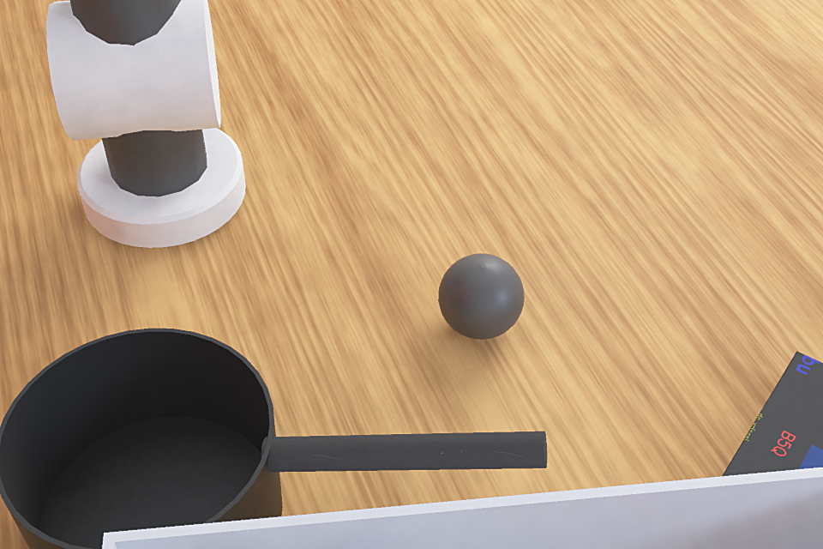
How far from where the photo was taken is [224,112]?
40.84 inches

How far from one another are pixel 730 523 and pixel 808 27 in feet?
2.467

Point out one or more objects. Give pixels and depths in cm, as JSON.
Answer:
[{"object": "ball", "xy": [481, 296], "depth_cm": 78.7}]

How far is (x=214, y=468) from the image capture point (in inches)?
29.26

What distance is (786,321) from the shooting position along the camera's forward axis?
2.788ft

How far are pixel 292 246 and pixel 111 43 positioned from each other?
0.223 meters

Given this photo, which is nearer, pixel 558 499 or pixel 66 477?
pixel 558 499

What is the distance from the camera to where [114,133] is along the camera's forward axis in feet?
2.775

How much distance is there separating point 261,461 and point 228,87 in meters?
0.532

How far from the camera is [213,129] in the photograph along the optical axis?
0.962 m

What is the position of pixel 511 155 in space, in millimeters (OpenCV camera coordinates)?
(94, -111, 994)

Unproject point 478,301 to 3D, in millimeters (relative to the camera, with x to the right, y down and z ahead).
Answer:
(50, 20, 788)

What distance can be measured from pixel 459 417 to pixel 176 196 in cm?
31.3

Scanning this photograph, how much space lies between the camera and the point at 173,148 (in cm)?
87.0

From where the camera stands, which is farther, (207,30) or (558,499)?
(207,30)

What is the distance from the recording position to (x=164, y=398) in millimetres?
760

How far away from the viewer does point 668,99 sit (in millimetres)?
1058

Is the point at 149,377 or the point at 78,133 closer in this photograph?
the point at 149,377
